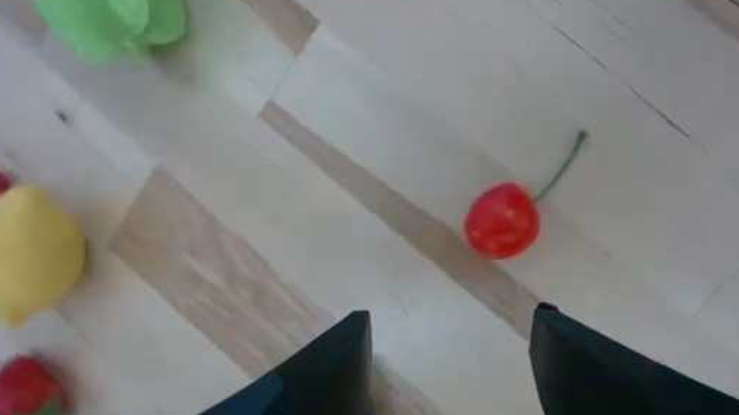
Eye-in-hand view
If the camera were pointing due north, would the red cherry near (500, 219) be east or west of the yellow lemon near (15, 250)?
a) west b) east
b
Which is horizontally closer to the image's right edge, the red cherry near (500, 219) or the yellow lemon near (15, 250)?
a) the yellow lemon b) the red cherry
b
